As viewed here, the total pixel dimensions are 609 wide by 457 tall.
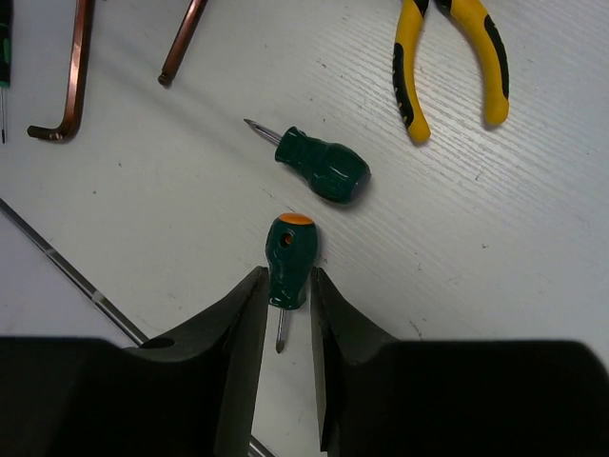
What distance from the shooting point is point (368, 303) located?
0.801 ft

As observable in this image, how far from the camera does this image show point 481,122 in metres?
0.217

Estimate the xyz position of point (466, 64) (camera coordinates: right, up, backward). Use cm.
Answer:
(9.5, 10.0, -21.7)

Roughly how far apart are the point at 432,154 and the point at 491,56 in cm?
6.0

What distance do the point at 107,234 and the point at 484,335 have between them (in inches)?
11.45

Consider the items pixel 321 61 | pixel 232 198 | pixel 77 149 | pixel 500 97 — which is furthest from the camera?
pixel 77 149

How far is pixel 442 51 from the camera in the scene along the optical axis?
22.1cm

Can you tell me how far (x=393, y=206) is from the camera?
0.235m

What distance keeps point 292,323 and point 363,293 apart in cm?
5.5

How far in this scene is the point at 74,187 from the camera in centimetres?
31.3

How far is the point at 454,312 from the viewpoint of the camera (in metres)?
0.228

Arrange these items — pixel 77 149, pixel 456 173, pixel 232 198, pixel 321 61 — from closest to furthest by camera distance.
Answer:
pixel 456 173
pixel 321 61
pixel 232 198
pixel 77 149

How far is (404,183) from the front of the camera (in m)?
0.232

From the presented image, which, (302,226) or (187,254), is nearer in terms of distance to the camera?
(302,226)

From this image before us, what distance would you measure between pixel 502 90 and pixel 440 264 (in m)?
0.103

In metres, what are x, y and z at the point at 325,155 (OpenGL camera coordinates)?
(0.012, 0.046, -0.218)

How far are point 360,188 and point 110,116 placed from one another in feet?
0.706

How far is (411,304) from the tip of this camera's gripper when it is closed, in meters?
0.117

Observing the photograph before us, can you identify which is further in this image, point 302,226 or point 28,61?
point 28,61

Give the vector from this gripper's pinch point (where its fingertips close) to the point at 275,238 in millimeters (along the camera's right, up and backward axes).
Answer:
(-11, 14, -78)

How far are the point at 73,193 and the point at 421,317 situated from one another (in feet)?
0.965

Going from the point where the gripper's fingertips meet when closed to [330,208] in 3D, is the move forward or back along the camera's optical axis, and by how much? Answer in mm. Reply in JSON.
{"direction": "forward", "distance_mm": 98}

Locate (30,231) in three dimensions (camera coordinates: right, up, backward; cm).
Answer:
(-24.7, 0.2, -33.3)

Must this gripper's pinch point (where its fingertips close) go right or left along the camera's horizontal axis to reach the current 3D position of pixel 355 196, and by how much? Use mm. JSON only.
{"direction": "right", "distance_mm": 36}

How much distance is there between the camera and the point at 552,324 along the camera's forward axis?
0.212 meters

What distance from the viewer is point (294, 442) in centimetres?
26.7

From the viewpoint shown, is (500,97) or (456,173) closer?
(500,97)
